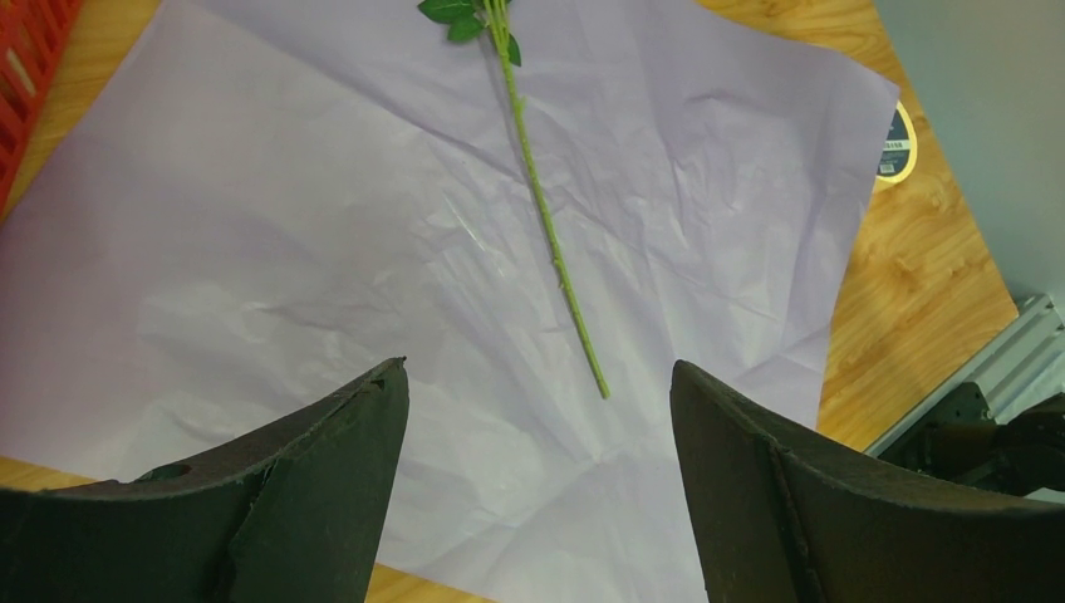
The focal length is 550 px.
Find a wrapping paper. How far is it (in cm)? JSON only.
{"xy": [271, 231], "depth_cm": 33.2}
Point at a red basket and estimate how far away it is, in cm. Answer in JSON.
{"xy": [28, 81], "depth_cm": 27.7}
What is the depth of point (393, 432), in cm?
13.4
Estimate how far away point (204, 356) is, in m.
0.31
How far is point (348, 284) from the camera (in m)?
0.34
